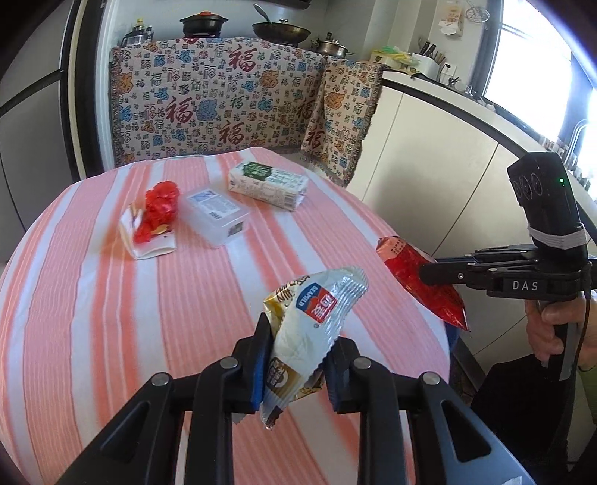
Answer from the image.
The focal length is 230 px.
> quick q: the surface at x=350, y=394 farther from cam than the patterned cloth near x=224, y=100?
nope
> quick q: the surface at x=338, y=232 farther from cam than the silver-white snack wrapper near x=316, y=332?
yep
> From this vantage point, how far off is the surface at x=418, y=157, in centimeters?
66.7 cm
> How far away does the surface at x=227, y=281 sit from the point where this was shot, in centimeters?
22.4 cm
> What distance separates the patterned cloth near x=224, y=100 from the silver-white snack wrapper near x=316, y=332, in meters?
0.982 m
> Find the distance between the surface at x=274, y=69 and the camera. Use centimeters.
72.1 cm
